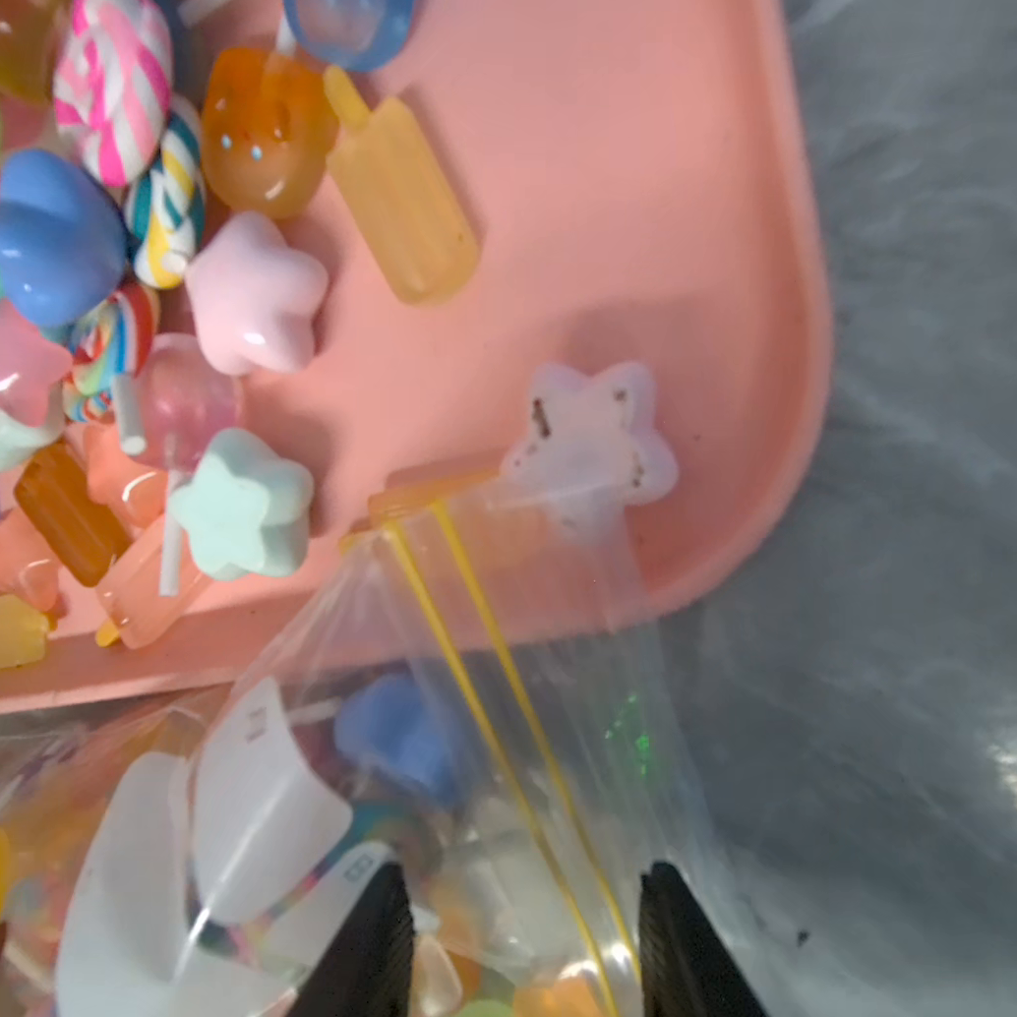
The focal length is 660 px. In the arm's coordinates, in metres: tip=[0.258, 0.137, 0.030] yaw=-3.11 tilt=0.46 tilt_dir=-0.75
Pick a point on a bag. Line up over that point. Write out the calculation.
Bag: at (317, 845)
Where the gripper would land: (566, 825)
Offset right in the image ~ -0.022 m
Offset up in the image ~ 0.015 m (as if seen from straight overhead; perspective puts the point's pixel below the landing spot)
Image right, in the arm's axes = (cos(yaw), sin(yaw)) = (cos(-3.11), sin(-3.11)) = (-1.000, -0.032)
Image up, in the arm's axes = (-sin(yaw), cos(yaw)) = (0.032, -1.000)
Move = offset right * image right + offset up * image up = -0.022 * (-1.000, -0.032) + 0.015 * (0.032, -1.000) = (0.022, -0.014) m
New position = tip + move = (0.258, 0.137) + (0.022, -0.014) = (0.280, 0.123) m
Distance to move = sqrt(0.022**2 + (-0.014)**2) = 0.026 m
Lined up before moving (within 0.02 m)? 0.026 >= 0.02, so no
